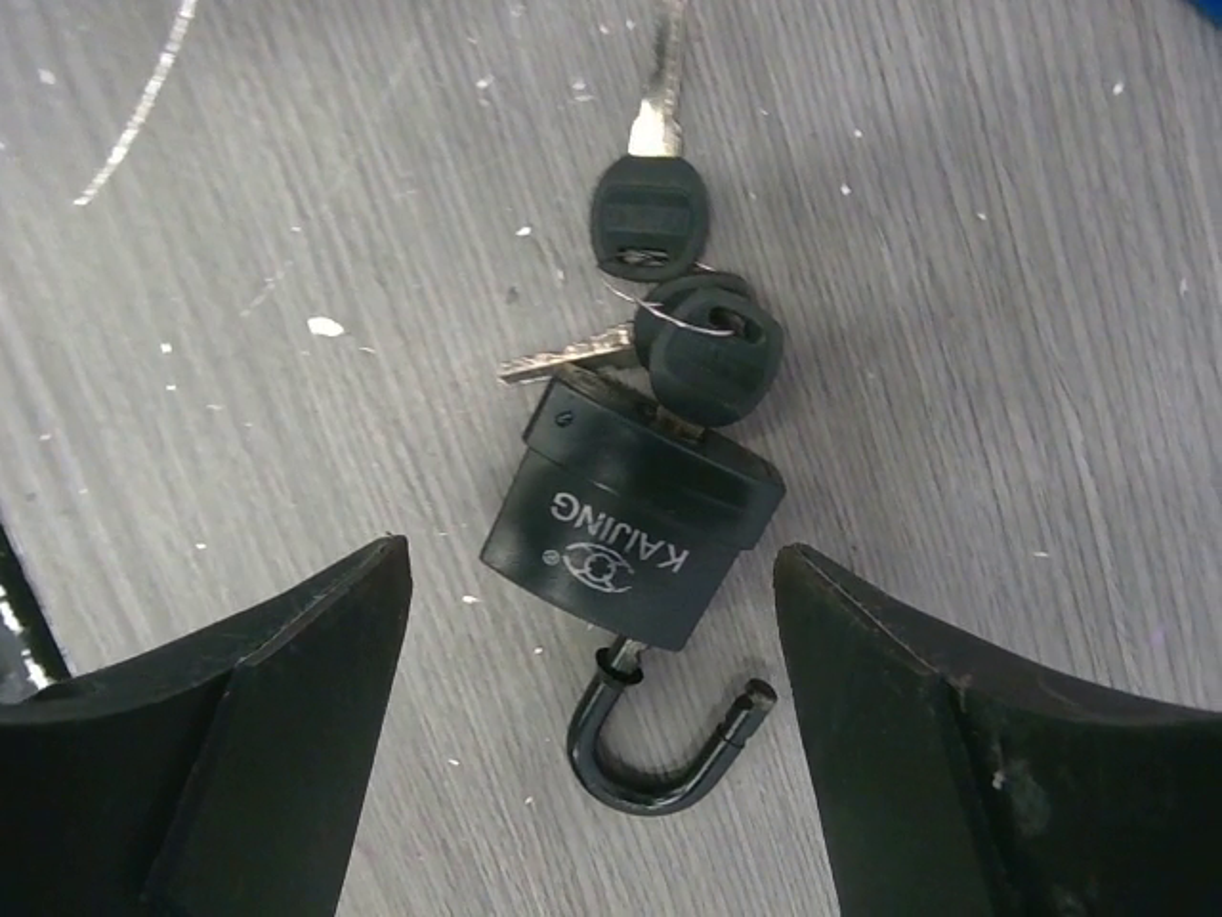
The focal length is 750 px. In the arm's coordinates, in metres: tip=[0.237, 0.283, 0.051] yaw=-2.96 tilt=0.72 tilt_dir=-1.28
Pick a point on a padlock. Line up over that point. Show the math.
Padlock: pixel (631, 526)
Where the gripper would land: (596, 539)
Offset right in the image ≈ 0.008 m
Offset up in the image ≈ 0.003 m
Image right, in the arm's axes = (cos(yaw), sin(yaw)) = (cos(-2.96), sin(-2.96)) = (-0.984, -0.181)
Image up, in the arm's axes = (-sin(yaw), cos(yaw)) = (0.181, -0.984)
Move = offset right · image right + offset up · image up = 0.008 · (-0.984, -0.181) + 0.003 · (0.181, -0.984) = (-0.007, -0.004) m
New position = tip + move = (0.237, 0.283) + (-0.007, -0.004) = (0.230, 0.279) m
Distance to move = √((-0.007)² + (-0.004)²) = 0.008 m
Lined up already (within 0.02 m)? 0.008 < 0.02, so yes
